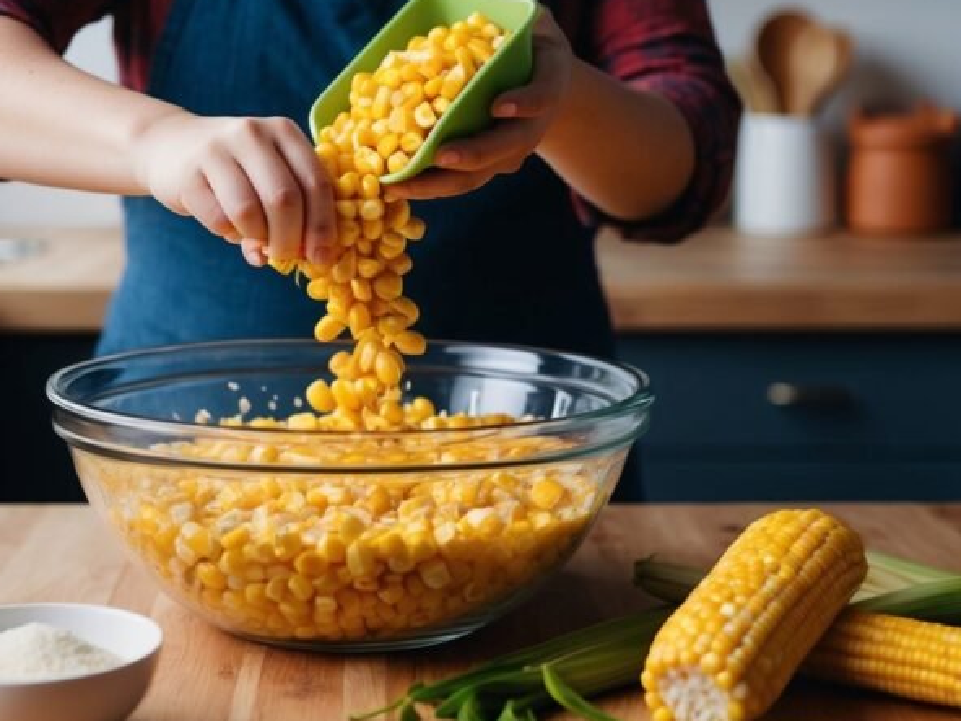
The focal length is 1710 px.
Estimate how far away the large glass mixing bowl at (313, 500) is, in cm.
102.0
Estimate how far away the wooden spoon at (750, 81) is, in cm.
300.0
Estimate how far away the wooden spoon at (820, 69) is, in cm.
299.2
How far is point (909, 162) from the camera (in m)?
2.994
